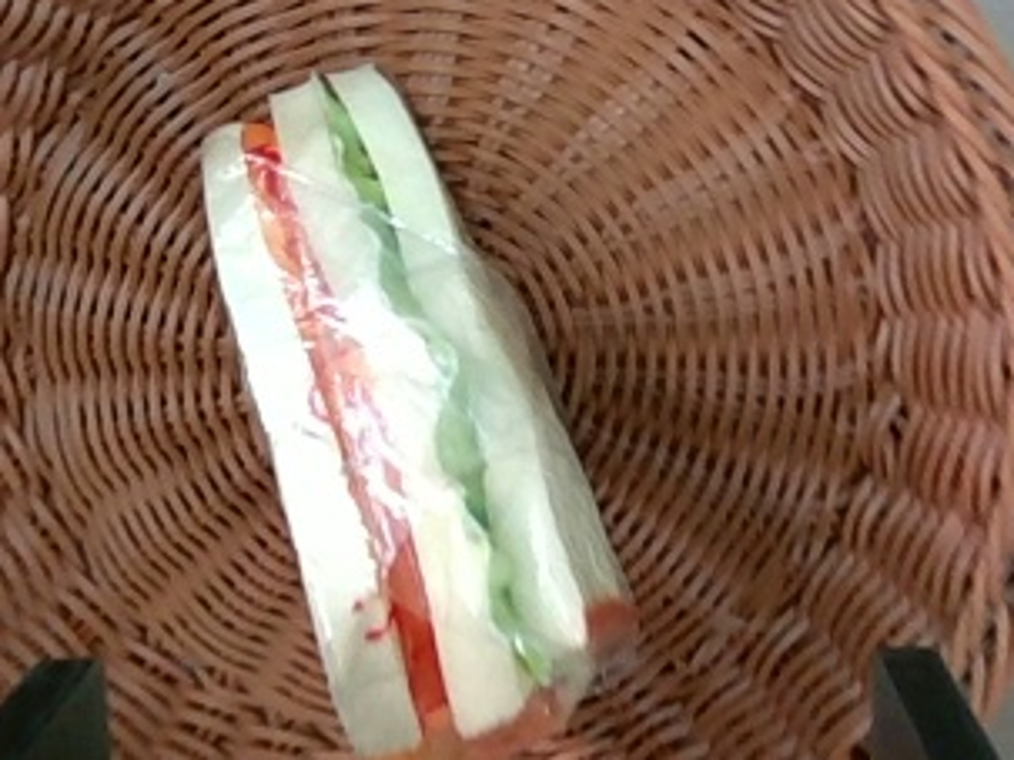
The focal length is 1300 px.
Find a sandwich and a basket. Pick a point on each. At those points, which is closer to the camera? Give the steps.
Sandwich: pixel (409, 453), depth ≈ 24.0 cm
Basket: pixel (838, 45), depth ≈ 28.6 cm
Compare the depths: 24.0 < 28.6
Closer: sandwich
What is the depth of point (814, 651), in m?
0.309
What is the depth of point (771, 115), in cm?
31.0
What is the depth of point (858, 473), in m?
0.316
